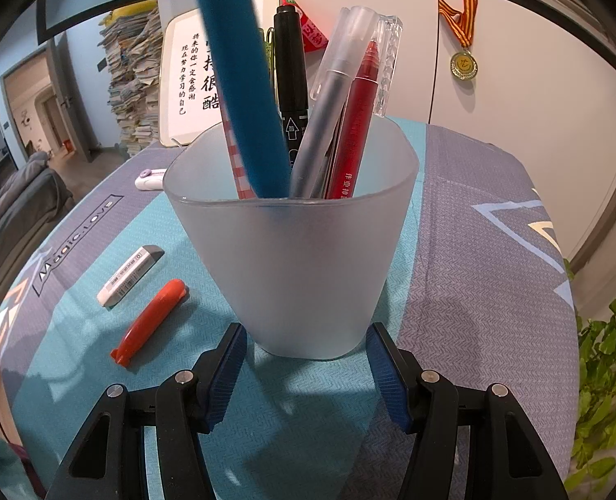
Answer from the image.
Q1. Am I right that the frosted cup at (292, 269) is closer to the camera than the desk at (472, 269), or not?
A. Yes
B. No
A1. A

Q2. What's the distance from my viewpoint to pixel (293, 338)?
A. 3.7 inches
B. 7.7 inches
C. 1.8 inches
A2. A

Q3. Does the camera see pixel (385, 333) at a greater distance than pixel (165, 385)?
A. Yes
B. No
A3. A

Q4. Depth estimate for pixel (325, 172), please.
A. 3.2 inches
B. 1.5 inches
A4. A

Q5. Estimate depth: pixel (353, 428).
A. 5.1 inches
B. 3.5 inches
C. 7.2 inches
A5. B

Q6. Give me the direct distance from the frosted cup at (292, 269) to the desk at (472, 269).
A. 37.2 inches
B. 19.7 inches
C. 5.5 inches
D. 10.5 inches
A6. C

